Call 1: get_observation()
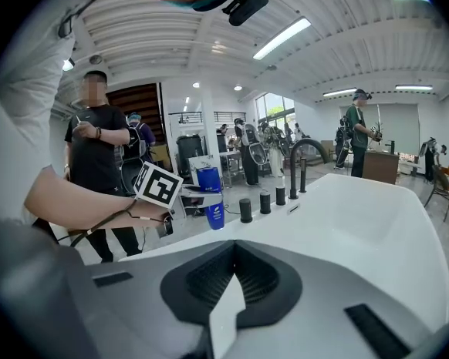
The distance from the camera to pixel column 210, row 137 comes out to two hundred fifty-six centimetres.
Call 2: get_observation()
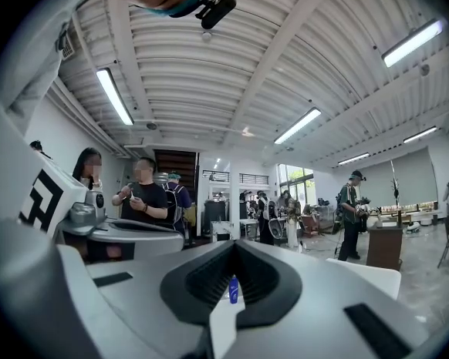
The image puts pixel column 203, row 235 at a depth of two hundred ninety-eight centimetres.
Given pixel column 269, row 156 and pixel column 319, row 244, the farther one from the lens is pixel column 269, row 156.
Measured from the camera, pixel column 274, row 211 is two hundred forty-seven centimetres away.
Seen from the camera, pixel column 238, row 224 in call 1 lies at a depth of forty-one centimetres.
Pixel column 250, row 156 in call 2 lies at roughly three hundred fifty-one centimetres from the camera.
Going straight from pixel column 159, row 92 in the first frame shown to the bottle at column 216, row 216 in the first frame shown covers three hundred sixty-seven centimetres.
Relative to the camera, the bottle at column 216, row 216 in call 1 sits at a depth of thirty-two centimetres.
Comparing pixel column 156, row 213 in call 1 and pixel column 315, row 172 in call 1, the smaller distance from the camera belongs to pixel column 156, row 213 in call 1.
